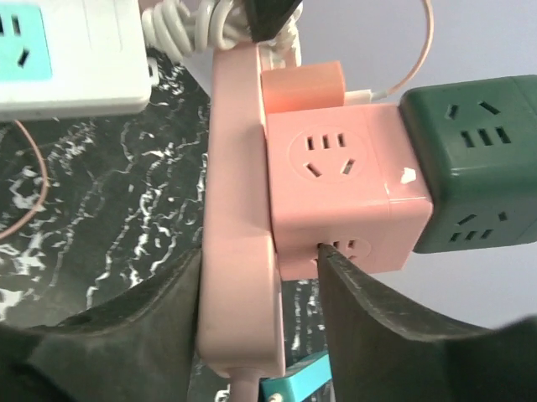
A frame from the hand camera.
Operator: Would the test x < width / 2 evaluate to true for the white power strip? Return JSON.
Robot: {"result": "yes"}
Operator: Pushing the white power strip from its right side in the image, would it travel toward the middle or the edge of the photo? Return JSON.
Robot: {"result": "the edge"}
